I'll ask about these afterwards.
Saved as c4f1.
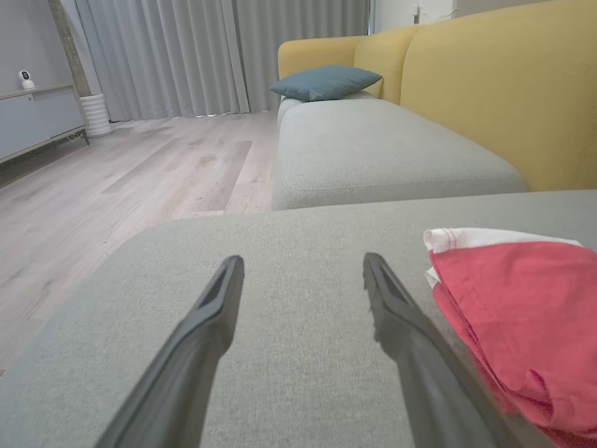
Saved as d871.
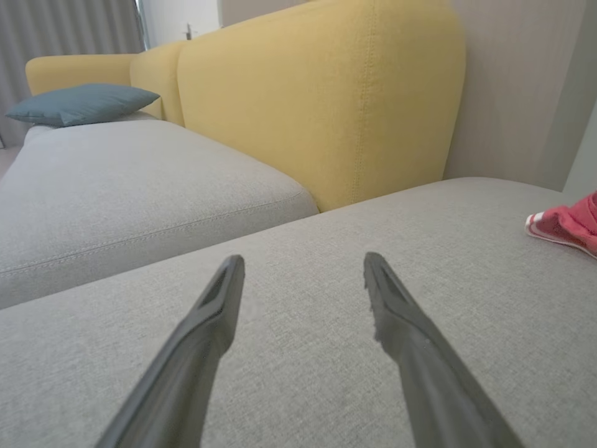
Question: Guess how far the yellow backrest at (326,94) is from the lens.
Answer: About 0.56m

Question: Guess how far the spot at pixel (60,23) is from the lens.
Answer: About 2.61m

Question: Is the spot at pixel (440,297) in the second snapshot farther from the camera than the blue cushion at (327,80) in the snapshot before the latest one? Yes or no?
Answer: No

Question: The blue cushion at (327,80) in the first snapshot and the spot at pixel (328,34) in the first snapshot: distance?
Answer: About 2.13m

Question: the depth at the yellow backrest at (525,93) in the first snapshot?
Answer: About 0.69m

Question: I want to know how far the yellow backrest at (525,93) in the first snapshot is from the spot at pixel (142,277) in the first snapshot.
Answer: About 0.87m

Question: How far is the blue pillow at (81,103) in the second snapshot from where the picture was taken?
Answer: About 1.26m

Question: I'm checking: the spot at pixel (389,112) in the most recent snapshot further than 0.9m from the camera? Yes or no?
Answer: No

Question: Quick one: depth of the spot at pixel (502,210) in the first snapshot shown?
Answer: About 0.41m

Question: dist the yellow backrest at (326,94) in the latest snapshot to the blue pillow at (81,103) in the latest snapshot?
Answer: About 1.20m

